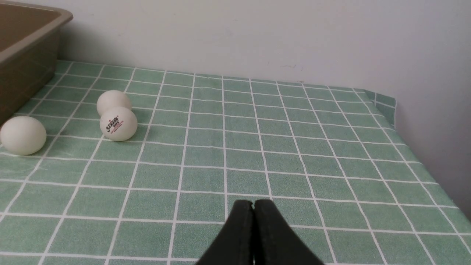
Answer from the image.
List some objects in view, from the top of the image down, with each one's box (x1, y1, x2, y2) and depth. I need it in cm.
- brown box: [0, 0, 73, 126], 47.1 cm
- white ball: [97, 90, 132, 116], 40.5 cm
- white ball: [100, 107, 138, 141], 36.7 cm
- white ball: [0, 116, 46, 155], 32.8 cm

